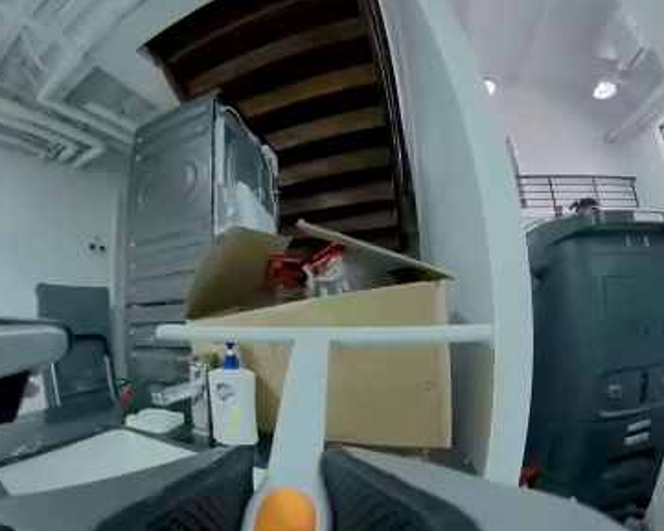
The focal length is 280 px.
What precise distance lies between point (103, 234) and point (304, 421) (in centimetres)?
296.5

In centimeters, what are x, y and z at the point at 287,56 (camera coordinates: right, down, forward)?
(-21.0, -121.4, 142.8)

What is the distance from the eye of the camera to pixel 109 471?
367mm

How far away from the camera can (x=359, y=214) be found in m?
2.40

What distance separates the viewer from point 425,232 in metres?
1.92

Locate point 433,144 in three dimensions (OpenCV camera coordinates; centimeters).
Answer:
(45.1, -54.0, 120.0)

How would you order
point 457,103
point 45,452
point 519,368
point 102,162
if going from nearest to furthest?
point 45,452 → point 519,368 → point 457,103 → point 102,162

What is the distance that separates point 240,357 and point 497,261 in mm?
610

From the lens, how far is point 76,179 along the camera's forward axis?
189.6cm

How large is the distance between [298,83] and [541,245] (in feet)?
5.26

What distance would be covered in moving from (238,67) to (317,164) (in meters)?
0.85

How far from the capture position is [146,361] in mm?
876

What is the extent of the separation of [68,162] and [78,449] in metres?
2.69

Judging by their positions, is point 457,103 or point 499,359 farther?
point 457,103

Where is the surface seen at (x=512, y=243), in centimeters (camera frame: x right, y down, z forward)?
(42.3, -6.2, 61.6)

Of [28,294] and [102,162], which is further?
[102,162]

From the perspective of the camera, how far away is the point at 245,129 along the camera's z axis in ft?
3.81

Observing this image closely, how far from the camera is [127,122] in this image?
1730 mm

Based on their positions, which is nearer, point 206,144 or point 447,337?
point 447,337

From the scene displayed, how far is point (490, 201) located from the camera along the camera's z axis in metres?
0.64

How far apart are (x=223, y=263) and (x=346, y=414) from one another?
0.43 m

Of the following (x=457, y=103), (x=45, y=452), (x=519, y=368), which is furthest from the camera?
(x=457, y=103)

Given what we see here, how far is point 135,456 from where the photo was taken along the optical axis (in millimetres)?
417
